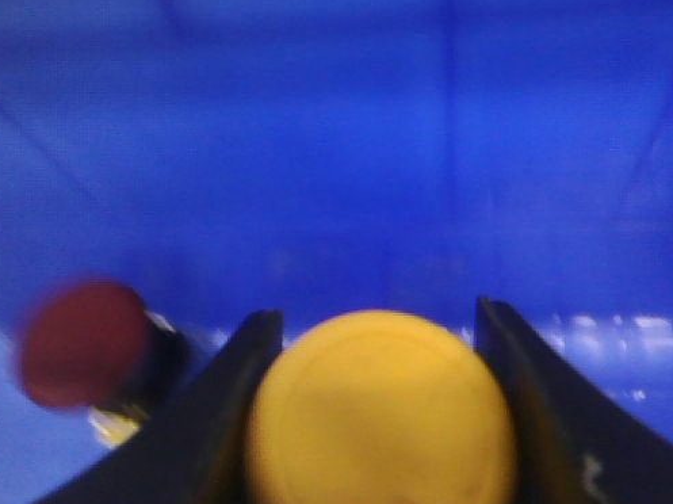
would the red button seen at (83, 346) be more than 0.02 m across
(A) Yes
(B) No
A
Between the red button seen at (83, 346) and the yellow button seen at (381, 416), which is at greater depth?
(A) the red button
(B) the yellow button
A
